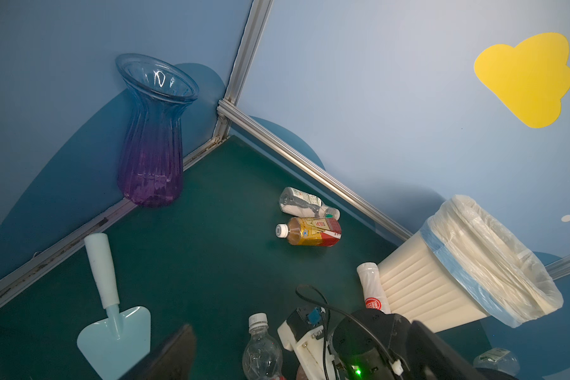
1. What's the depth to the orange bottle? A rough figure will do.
0.50 m
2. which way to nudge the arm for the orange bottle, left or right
Right
